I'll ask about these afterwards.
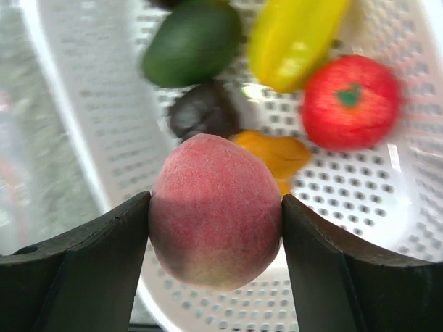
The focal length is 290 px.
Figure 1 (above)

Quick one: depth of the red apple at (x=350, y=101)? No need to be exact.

approximately 6 in

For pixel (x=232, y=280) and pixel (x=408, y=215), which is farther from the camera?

pixel (x=408, y=215)

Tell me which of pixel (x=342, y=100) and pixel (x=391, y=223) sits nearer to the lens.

pixel (x=342, y=100)

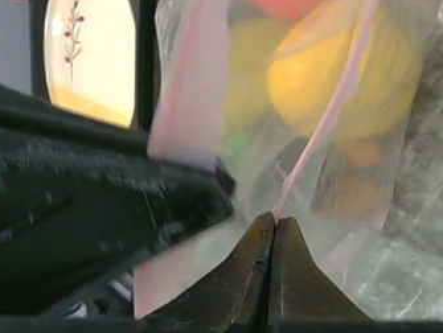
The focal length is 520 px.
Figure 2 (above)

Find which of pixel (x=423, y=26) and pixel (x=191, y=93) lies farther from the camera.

pixel (x=423, y=26)

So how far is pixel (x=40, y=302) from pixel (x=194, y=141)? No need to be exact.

approximately 2 in

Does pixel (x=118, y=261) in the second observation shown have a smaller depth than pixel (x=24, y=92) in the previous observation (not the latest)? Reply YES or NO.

YES

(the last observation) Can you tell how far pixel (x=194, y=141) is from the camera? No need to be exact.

approximately 5 in

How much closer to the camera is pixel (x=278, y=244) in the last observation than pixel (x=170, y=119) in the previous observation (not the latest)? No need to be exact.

4 in

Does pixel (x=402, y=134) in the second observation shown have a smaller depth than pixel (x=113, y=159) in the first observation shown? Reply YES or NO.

NO

